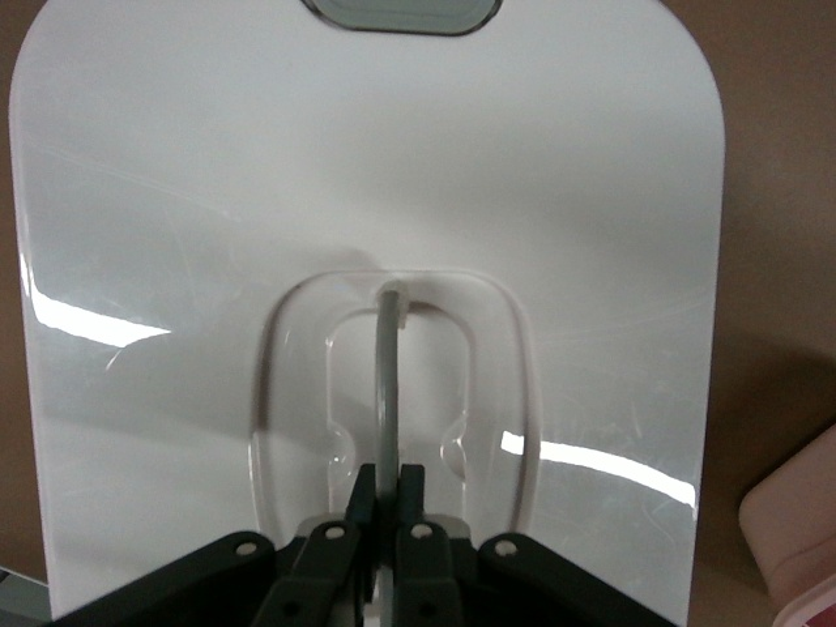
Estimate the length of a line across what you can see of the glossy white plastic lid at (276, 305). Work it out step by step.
True size ~ 23.2 cm
Edge pixels: (25, 302), (712, 312)
Size in the image = sqrt((712 - 25)**2 + (312 - 302)**2) = 687 px
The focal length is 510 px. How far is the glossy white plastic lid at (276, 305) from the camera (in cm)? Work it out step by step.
Distance from the camera = focal length * true size / size in the image = 510 * 23.2 / 687 = 17.2 cm
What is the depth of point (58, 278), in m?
0.164
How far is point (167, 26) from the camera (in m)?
0.166
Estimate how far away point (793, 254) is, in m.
0.400
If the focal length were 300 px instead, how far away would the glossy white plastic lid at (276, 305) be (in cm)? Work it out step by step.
Distance from the camera = focal length * true size / size in the image = 300 * 23.2 / 687 = 10.1 cm
